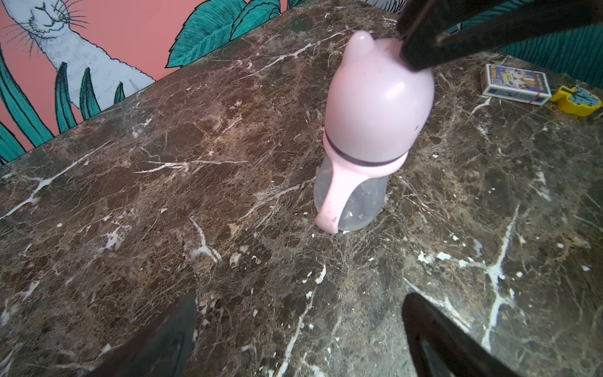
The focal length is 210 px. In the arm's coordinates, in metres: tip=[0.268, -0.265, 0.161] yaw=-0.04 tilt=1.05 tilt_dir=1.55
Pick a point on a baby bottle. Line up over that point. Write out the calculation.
Baby bottle: pixel (380, 98)
Where the gripper would land: (301, 318)
Gap right in the image ~ 0.047 m
Gap up in the image ~ 0.088 m
Image right, in the arm's axes = (cos(yaw), sin(yaw)) = (cos(-0.04), sin(-0.04)) = (0.999, -0.040)
Image up, in the arm's axes = (-sin(yaw), cos(yaw)) = (0.040, 0.999)
Move = gap right * image right + gap up * image up = 0.047 * (0.999, -0.040) + 0.088 * (0.040, 0.999) = (0.050, 0.086) m
Goal = tip + move = (0.268, -0.265) + (0.050, 0.086) = (0.318, -0.179) m
Length of the move = sqrt(0.050**2 + 0.086**2) = 0.099 m
Lined up to begin with (within 0.02 m)? 0.099 >= 0.02, so no
